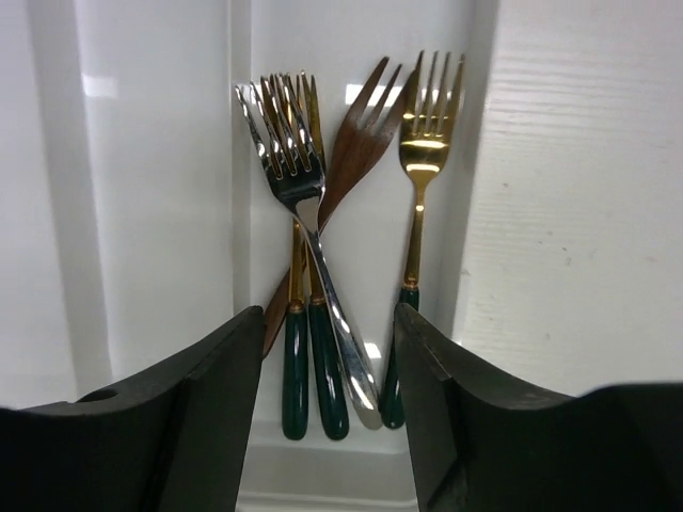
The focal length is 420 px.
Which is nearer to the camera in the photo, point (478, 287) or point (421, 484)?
point (421, 484)

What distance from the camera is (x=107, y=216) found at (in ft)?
0.694

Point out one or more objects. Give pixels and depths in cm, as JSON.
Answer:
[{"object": "forks", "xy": [317, 250], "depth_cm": 20.7}]

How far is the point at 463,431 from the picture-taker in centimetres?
6.0

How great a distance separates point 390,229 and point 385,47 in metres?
0.084

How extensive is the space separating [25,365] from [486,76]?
28.9cm

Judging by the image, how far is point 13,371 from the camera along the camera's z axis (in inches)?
9.41

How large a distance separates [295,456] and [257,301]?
98 mm

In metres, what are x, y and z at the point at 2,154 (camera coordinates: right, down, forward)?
(-0.167, -0.051, 0.204)

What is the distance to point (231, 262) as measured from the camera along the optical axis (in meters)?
0.218

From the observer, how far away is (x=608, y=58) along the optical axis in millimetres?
191

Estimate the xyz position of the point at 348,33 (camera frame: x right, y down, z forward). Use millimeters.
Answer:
(2, -100, 186)

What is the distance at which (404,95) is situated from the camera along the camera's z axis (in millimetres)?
191

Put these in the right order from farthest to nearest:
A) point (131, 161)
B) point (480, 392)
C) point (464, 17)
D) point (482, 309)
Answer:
point (482, 309) → point (131, 161) → point (464, 17) → point (480, 392)

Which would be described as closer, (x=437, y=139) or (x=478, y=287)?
(x=437, y=139)

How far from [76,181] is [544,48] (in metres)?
0.232

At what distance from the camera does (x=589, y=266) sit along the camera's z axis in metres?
0.219

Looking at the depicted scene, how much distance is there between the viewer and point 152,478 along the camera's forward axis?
0.062m
